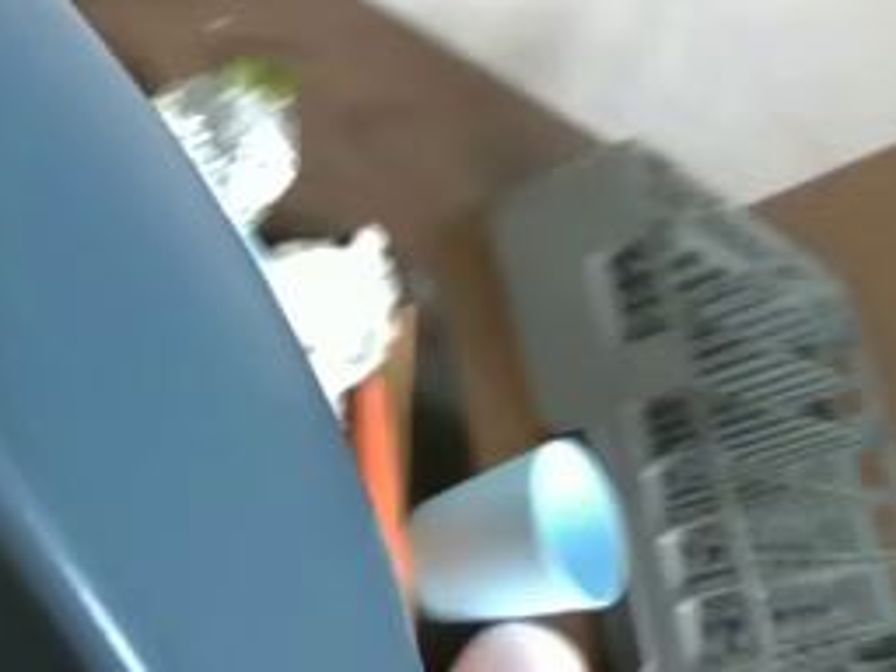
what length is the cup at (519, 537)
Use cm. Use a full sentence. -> Lengthwise, the cup at (519, 537) comes in at around 10 centimetres.
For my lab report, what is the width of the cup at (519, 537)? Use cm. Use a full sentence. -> Width-wise, the cup at (519, 537) comes in at 6 centimetres.
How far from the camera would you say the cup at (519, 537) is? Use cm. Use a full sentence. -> Judging by eye, the cup at (519, 537) is 48 centimetres from the camera.
